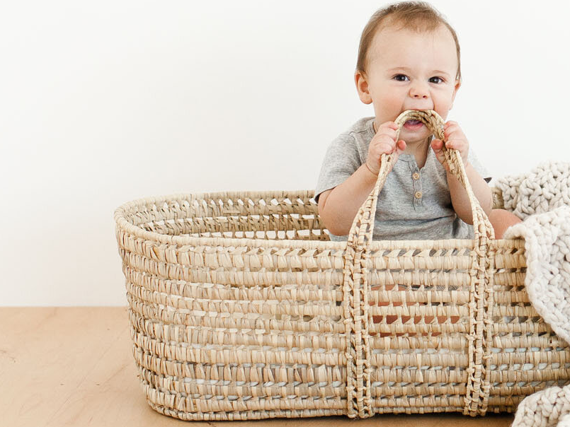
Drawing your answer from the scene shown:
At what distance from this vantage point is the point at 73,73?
209 cm

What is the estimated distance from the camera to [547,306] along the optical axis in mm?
1360

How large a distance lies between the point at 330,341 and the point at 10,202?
3.09 feet

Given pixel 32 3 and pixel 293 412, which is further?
pixel 32 3

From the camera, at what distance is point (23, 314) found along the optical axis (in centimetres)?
213

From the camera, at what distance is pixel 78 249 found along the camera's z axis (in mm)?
2167

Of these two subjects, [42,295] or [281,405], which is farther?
[42,295]

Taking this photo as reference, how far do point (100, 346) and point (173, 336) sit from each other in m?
0.45

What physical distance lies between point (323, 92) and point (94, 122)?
0.44m

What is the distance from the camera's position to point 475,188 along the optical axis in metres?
1.63

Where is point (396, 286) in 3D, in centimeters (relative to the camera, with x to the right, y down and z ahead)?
(15, 10, 141)

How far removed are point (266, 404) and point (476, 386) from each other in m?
0.28

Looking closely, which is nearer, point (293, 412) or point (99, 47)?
point (293, 412)

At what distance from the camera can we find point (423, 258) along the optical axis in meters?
1.40

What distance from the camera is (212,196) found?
189 cm

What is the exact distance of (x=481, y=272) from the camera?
1387 mm

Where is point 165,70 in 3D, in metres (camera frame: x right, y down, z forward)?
(-0.22, -0.27, 2.07)

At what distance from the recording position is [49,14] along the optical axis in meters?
2.07

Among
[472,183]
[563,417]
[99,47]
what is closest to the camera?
[563,417]

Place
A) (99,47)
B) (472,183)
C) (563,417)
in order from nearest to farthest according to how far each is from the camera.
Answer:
(563,417) → (472,183) → (99,47)

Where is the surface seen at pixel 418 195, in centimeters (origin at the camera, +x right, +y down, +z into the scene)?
(22, -3, 174)

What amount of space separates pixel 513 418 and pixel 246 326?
374mm

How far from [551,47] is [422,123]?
447 millimetres
